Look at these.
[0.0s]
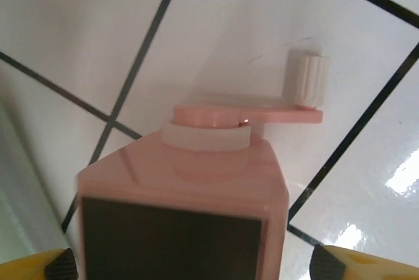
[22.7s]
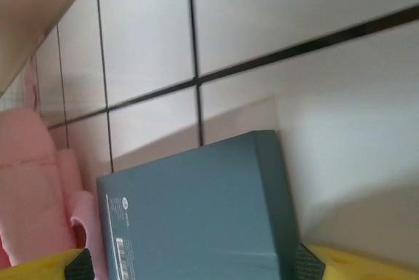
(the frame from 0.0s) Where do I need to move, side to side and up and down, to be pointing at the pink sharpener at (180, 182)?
0.3 centimeters left / 3.6 centimeters up
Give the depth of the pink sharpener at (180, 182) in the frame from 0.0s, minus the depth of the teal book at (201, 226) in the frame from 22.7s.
-4.6 centimeters
